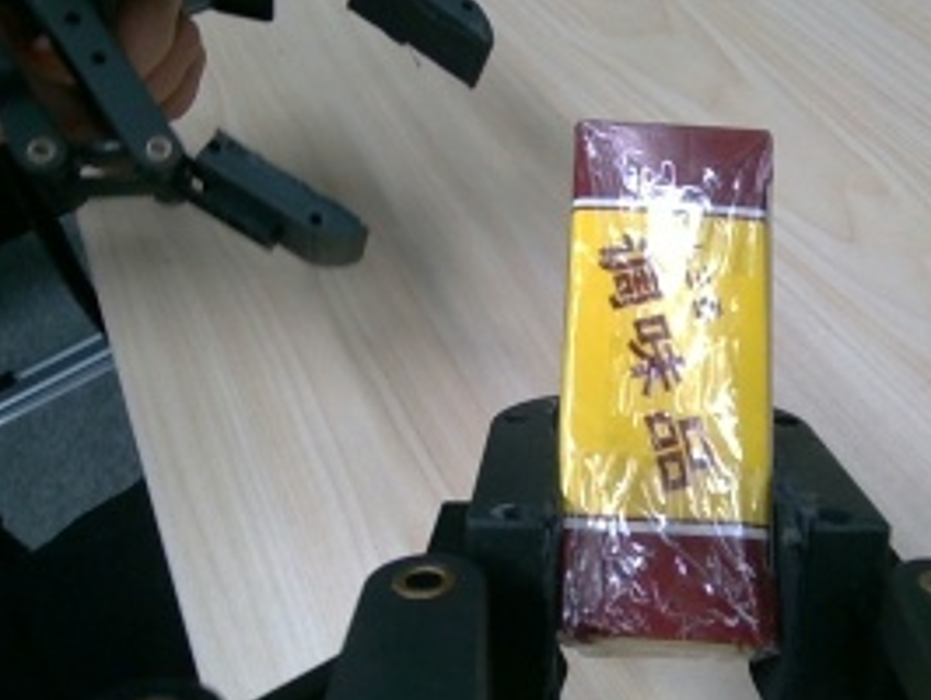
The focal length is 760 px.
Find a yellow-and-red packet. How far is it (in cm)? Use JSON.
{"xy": [666, 376], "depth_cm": 8.8}
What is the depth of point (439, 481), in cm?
23.0
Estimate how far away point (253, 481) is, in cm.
24.1
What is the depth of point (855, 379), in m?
0.222
